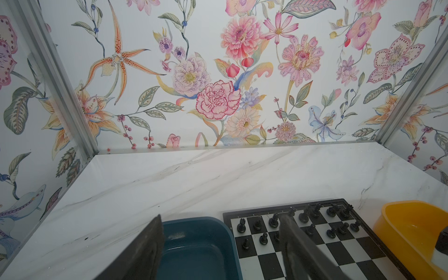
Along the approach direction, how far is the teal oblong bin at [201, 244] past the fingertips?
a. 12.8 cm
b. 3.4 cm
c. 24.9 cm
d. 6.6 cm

a

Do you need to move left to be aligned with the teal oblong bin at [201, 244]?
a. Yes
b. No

a

